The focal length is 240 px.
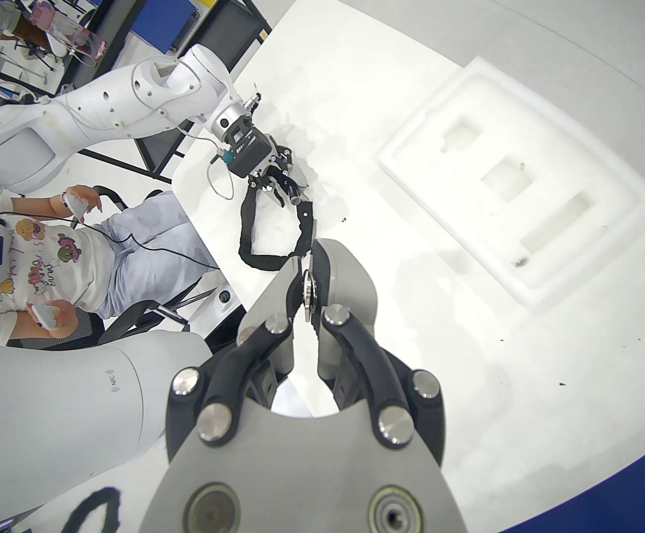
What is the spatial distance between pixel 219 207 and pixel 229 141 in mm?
246

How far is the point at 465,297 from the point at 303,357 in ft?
0.995

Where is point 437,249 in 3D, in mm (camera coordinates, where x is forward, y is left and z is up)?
(375, -191, 12)

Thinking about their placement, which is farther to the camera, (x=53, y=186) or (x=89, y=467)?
(x=53, y=186)

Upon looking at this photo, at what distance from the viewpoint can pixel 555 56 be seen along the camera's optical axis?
755mm

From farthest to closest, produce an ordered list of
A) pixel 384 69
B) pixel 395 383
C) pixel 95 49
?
pixel 95 49, pixel 384 69, pixel 395 383

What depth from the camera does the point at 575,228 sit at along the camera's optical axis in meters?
0.276

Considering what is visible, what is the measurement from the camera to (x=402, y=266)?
1.299 feet

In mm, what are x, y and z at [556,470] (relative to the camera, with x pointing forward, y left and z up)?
(285, -335, -295)

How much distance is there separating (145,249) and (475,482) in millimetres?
1008

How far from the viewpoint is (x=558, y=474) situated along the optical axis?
284 millimetres

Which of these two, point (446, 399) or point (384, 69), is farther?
point (384, 69)

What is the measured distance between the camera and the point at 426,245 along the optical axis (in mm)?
382

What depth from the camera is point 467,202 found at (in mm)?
329

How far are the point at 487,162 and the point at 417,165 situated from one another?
0.306 ft

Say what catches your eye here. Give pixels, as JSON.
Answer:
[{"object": "key", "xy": [307, 291]}]

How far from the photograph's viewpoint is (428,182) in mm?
349

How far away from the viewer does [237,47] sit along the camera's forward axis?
863 millimetres
